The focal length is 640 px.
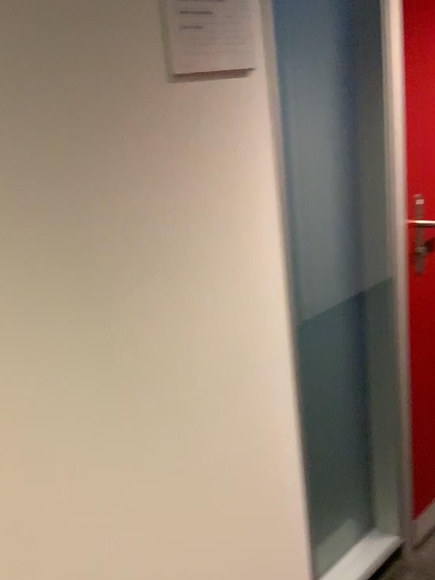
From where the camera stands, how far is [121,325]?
1091 mm

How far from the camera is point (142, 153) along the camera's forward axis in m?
1.08

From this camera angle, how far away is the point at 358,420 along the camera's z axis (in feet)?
6.24

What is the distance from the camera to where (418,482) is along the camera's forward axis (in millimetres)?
2121

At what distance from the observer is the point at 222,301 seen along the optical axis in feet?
4.16

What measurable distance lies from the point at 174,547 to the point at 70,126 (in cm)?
82

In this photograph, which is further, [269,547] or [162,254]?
[269,547]

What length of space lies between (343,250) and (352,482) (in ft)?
2.36

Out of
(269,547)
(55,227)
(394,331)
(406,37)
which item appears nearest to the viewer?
(55,227)

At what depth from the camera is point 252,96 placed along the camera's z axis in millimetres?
1277

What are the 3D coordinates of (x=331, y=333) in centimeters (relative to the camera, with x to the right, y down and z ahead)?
(32, 12, 180)

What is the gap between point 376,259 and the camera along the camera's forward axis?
176 centimetres

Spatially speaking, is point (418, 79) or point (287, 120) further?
point (418, 79)

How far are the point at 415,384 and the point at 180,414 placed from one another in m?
1.07

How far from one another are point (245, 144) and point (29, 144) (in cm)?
49

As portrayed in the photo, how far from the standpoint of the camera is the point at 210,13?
3.82 feet

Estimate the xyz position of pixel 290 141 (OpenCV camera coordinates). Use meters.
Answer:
(0.17, -0.35, 1.52)

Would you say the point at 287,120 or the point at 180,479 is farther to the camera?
the point at 287,120

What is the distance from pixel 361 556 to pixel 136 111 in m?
1.51

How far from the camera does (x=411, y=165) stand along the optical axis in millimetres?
1828

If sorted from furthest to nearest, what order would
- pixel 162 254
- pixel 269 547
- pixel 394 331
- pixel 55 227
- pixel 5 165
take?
pixel 394 331 > pixel 269 547 > pixel 162 254 > pixel 55 227 > pixel 5 165

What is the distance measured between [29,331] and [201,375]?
1.30 ft

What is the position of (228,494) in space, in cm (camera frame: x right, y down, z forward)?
(2, 44, 135)
